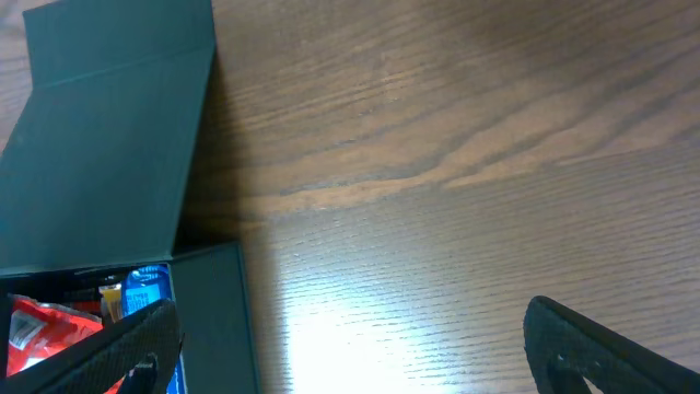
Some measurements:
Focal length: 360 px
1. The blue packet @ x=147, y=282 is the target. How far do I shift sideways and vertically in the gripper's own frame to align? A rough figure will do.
13 centimetres left; 7 centimetres down
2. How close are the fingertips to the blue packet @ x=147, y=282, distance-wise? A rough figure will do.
18 centimetres
